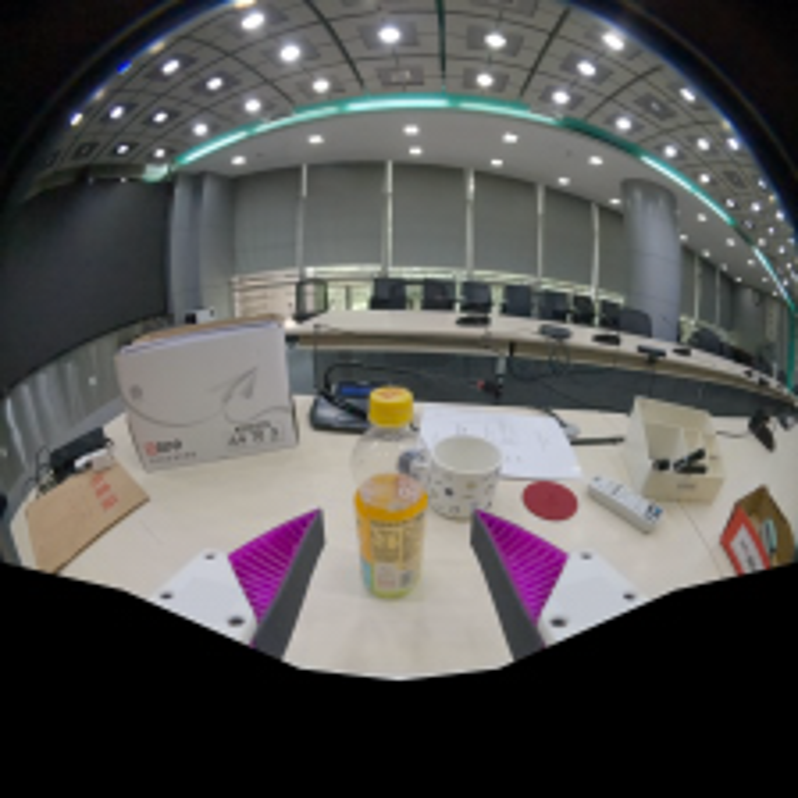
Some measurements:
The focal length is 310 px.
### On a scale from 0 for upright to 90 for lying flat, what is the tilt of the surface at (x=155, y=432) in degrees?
2

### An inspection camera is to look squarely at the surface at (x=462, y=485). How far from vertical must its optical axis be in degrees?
88

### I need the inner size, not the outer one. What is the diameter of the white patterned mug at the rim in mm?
85

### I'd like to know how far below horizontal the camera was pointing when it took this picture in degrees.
23

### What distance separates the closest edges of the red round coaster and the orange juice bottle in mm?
199

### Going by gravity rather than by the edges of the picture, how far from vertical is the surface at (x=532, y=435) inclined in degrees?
88

